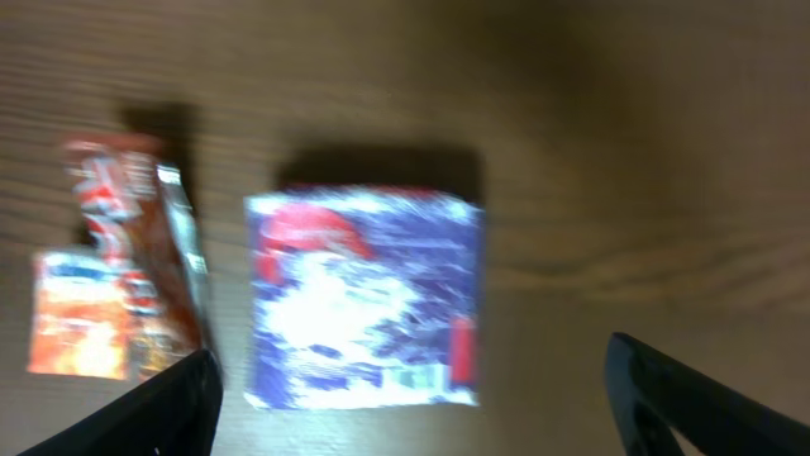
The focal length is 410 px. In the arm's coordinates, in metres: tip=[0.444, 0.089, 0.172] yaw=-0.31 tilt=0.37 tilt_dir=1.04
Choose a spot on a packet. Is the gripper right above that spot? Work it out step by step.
Packet: pixel (367, 252)
Going straight down, the gripper lands at: (383, 278)
Offset right in the image: about -0.008 m
Offset up in the image: about 0.014 m
Image right, in the arm's axes = (cos(yaw), sin(yaw)) = (cos(-0.31), sin(-0.31)) = (0.952, -0.305)
Image up, in the arm's axes = (-sin(yaw), cos(yaw)) = (0.305, 0.952)
Move = offset right * image right + offset up * image up = -0.008 * (0.952, -0.305) + 0.014 * (0.305, 0.952) = (-0.003, 0.016) m
Goal = tip + move = (0.444, 0.089) + (-0.003, 0.016) = (0.441, 0.105) m
Distance to move = sqrt((-0.003)^2 + 0.016^2) = 0.016 m
Lined up (within 0.02 m)? 0.016 < 0.02, so yes
